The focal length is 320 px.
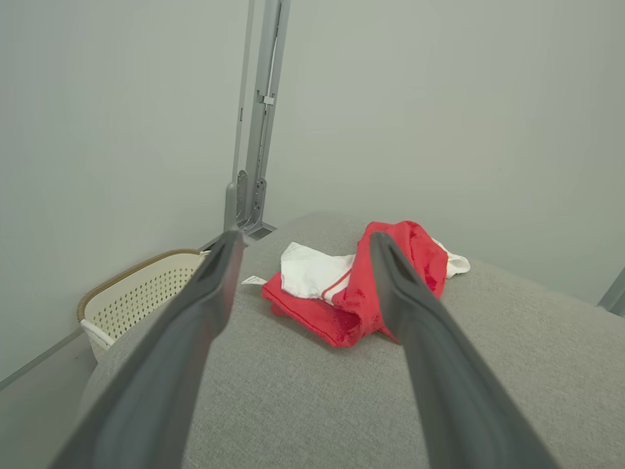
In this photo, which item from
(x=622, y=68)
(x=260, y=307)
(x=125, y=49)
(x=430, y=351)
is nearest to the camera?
(x=430, y=351)

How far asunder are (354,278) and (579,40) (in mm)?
700

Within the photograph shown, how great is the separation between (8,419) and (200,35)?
2.467 ft

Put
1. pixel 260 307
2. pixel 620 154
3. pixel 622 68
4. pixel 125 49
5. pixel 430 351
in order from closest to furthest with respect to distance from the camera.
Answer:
1. pixel 430 351
2. pixel 260 307
3. pixel 125 49
4. pixel 622 68
5. pixel 620 154

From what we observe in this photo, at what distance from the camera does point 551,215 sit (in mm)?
749

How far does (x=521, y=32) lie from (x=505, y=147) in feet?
0.778

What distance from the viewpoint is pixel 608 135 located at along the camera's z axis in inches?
25.71

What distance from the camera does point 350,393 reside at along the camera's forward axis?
283 millimetres

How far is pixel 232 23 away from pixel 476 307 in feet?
2.461

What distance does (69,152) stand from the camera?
454 mm

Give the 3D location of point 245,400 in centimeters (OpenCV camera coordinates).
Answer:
(-5.6, 13.9, 26.7)

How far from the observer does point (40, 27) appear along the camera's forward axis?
1.173ft

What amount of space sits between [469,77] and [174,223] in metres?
0.764

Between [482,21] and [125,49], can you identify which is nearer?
[125,49]

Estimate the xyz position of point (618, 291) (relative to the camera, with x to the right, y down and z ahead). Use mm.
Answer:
(707, 132, 747)

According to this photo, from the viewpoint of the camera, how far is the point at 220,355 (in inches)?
11.62

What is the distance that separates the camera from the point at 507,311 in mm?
417

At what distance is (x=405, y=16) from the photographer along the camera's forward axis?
725 millimetres

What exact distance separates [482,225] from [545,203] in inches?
5.53

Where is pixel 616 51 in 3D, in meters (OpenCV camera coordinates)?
(0.587, -0.352, 0.597)

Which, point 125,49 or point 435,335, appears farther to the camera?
point 125,49

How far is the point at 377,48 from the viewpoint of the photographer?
77.4 cm

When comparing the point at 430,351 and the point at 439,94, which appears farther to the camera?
the point at 439,94
